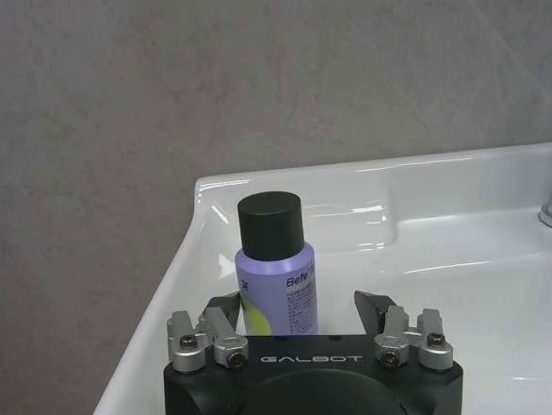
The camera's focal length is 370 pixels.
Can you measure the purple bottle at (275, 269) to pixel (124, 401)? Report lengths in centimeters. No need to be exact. 10
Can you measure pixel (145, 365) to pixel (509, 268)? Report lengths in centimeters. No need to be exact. 33
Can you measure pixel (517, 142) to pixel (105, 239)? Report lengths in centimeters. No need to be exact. 51
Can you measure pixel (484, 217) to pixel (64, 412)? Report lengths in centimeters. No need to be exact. 70
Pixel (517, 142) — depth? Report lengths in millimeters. 425
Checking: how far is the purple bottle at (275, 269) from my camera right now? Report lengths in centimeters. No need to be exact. 19
